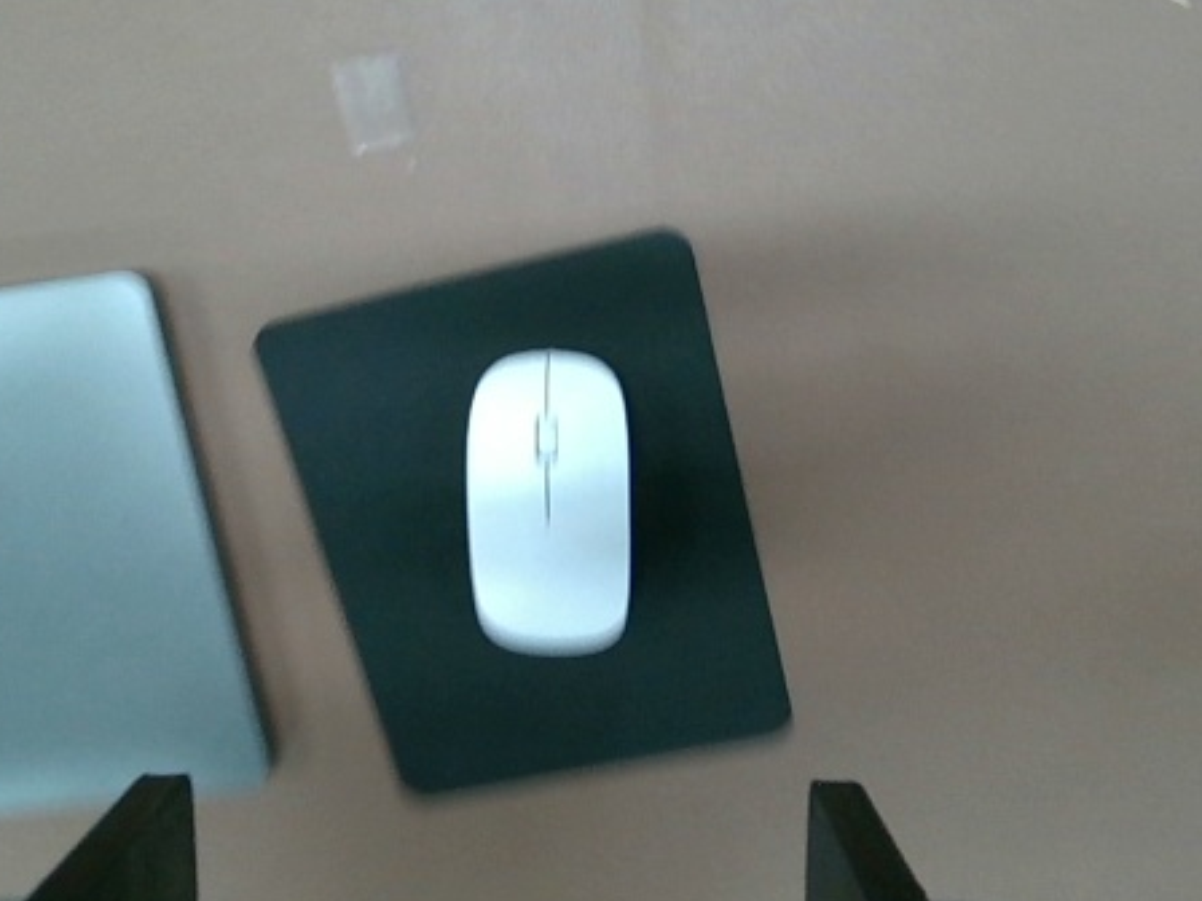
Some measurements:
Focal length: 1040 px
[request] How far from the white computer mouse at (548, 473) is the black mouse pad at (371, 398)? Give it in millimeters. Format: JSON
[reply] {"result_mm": 70}
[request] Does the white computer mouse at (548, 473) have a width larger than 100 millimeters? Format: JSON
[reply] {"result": false}
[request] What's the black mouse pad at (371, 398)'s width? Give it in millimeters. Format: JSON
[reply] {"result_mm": 160}
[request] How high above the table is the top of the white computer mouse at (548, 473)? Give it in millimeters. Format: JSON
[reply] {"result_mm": 15}
